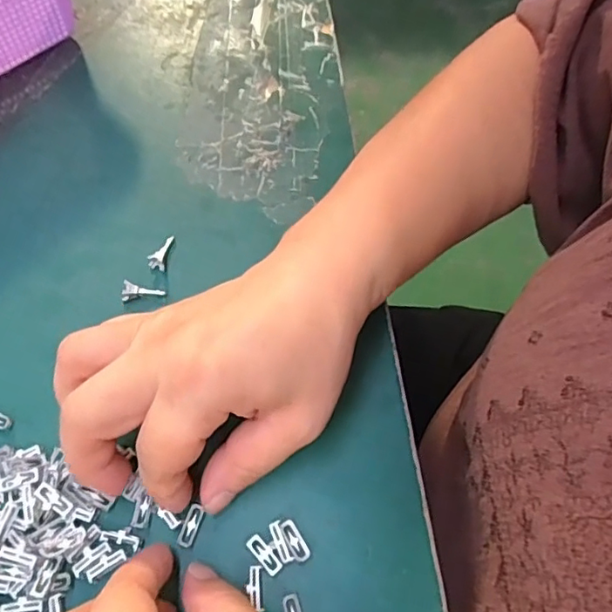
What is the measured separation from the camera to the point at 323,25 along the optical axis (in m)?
0.36

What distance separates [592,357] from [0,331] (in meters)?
0.27

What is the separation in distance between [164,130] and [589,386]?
265mm

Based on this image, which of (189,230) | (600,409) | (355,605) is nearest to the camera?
(600,409)

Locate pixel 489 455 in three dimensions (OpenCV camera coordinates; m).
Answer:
(0.078, 0.064, 0.233)

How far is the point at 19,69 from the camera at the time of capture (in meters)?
0.35

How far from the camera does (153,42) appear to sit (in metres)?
0.36

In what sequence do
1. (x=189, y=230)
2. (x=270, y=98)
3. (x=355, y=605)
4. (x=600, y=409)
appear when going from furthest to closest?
1. (x=270, y=98)
2. (x=189, y=230)
3. (x=355, y=605)
4. (x=600, y=409)

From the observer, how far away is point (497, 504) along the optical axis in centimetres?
22.5

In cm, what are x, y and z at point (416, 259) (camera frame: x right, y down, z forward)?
(5.0, -2.1, 24.9)

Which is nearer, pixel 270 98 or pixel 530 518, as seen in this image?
pixel 530 518

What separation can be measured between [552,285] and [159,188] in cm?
21.0

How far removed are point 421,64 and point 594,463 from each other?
135.8cm

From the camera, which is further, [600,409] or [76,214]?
[76,214]

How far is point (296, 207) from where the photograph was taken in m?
0.30

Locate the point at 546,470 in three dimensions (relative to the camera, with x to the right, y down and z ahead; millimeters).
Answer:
(89, 61, 204)

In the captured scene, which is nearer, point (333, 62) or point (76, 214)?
point (76, 214)

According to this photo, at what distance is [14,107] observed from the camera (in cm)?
33.7

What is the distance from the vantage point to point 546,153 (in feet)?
0.89

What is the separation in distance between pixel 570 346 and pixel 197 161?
21.9cm

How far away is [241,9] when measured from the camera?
1.211ft

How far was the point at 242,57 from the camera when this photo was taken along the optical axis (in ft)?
1.15

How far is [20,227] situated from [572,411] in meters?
0.28
